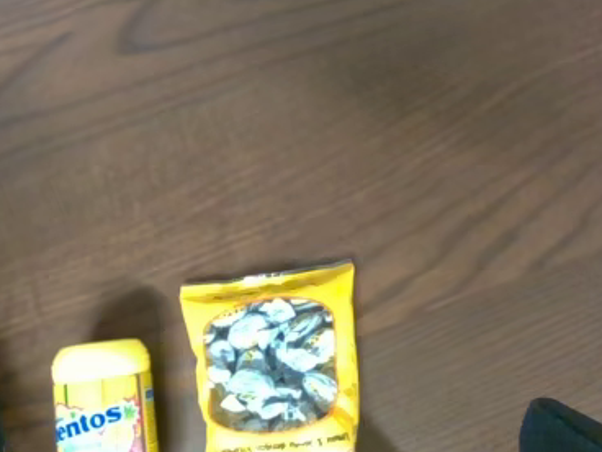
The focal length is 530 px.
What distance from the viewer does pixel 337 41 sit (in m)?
0.381

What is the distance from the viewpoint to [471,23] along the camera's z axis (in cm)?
37.8

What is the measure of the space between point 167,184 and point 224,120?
60 millimetres

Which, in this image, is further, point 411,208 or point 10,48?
point 10,48

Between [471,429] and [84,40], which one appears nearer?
[471,429]

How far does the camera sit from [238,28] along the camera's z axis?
0.388 metres

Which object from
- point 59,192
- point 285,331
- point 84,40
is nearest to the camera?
point 285,331

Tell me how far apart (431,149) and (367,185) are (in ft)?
0.157

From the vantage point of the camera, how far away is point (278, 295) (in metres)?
0.322

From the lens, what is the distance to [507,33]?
1.230 feet

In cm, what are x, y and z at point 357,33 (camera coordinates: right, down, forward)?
(3.8, -13.4, 38.2)

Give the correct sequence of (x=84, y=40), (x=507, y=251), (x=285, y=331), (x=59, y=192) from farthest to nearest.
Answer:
1. (x=84, y=40)
2. (x=59, y=192)
3. (x=507, y=251)
4. (x=285, y=331)

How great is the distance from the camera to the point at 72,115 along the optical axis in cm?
38.1

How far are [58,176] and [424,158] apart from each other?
257mm

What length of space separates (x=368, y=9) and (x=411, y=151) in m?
0.110

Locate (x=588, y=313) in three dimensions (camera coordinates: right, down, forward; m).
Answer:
(0.172, 0.053, 0.333)

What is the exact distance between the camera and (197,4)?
0.395m

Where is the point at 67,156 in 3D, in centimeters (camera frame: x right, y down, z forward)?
(-17.0, -5.1, 37.5)

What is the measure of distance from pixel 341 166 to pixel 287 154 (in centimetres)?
3.7

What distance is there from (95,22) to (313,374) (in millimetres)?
305

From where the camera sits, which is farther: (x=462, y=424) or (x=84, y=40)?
(x=84, y=40)

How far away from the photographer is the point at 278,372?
305 mm

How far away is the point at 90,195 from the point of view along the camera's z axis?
0.367 meters
